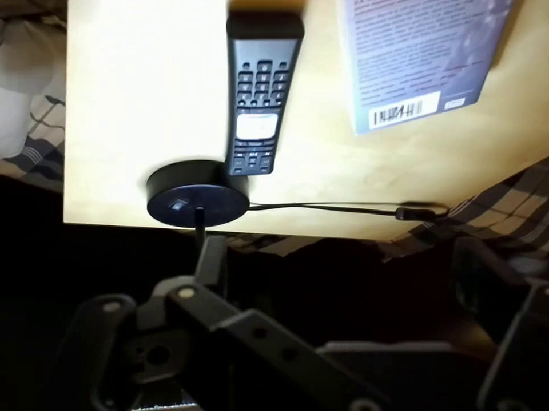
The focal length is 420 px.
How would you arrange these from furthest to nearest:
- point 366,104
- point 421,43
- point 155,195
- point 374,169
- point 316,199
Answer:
point 316,199 → point 374,169 → point 155,195 → point 366,104 → point 421,43

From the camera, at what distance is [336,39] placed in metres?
0.32

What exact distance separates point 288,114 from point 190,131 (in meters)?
0.09

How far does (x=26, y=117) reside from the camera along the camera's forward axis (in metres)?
0.90

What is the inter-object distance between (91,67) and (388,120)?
242mm

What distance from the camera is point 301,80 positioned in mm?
350

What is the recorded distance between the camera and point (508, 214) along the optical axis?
1.19 m

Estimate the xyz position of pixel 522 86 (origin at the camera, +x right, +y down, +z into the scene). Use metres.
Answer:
(0.228, -0.110, 0.397)

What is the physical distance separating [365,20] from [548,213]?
46.92 inches

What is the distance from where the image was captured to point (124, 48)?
11.73 inches

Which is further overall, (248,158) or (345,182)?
(345,182)

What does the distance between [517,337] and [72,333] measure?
9.9 centimetres

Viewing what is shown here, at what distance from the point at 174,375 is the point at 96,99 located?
29.0 centimetres

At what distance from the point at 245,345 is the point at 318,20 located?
10.56 inches

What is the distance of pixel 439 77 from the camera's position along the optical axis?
32.4 centimetres

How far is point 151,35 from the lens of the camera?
0.954ft

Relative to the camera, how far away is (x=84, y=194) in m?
0.48

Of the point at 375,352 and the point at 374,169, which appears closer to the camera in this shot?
the point at 375,352

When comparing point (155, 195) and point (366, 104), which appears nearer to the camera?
point (366, 104)

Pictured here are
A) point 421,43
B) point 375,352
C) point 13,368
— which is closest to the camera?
point 375,352

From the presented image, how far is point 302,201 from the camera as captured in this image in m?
0.57

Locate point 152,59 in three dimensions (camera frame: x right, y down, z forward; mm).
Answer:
(-91, -109, 310)

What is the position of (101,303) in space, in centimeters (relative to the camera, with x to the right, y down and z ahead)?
(-4.4, 2.5, 10.4)
